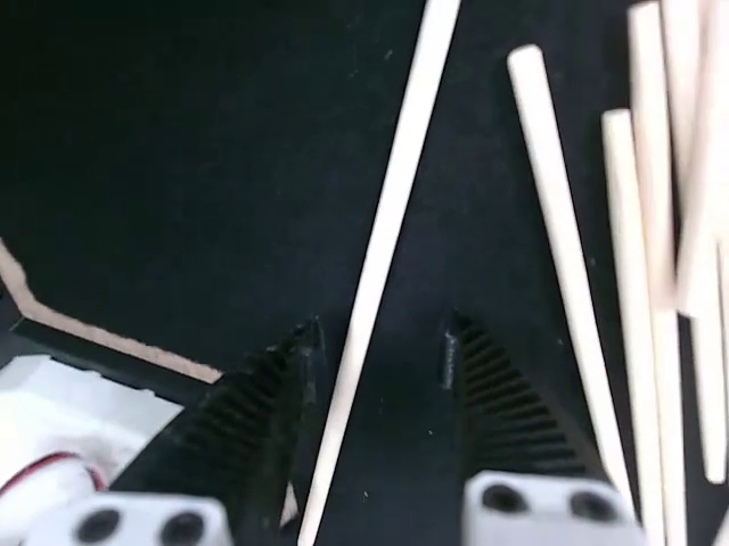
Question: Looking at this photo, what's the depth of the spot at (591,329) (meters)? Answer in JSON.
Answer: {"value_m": 0.124}

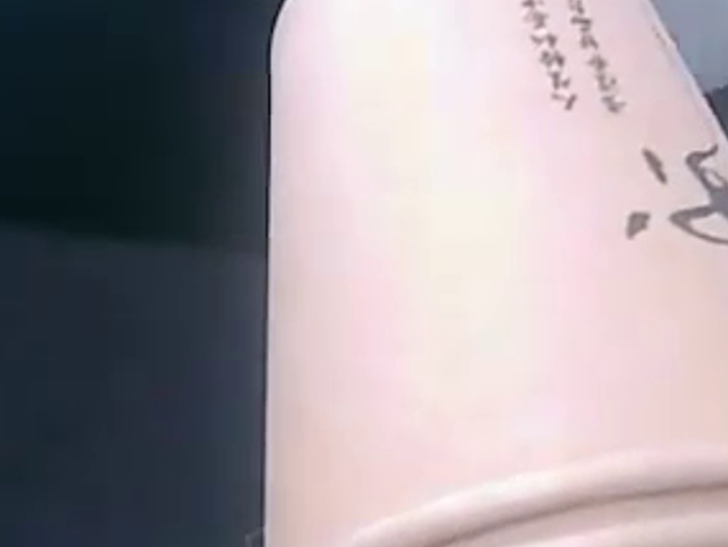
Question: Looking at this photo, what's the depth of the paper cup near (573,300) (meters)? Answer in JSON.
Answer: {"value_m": 0.117}

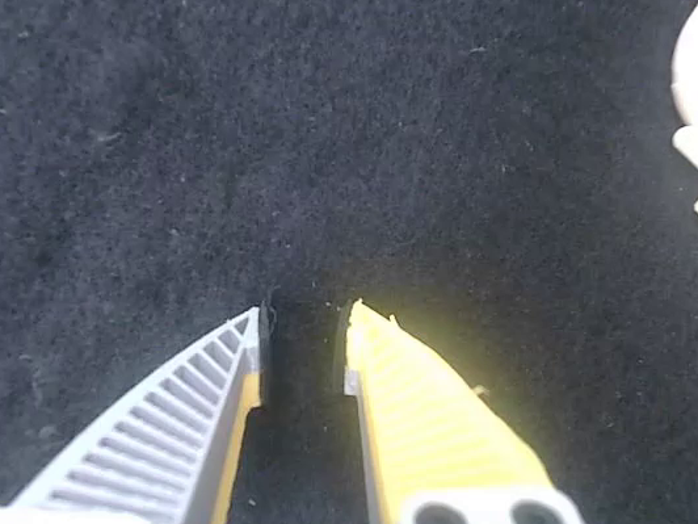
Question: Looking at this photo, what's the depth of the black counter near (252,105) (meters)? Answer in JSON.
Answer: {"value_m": 0.119}

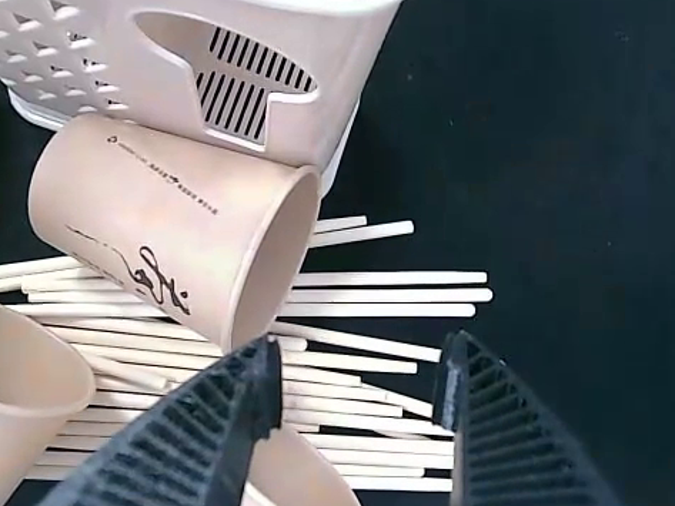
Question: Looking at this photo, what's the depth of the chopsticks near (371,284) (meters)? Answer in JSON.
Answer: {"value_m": 0.279}

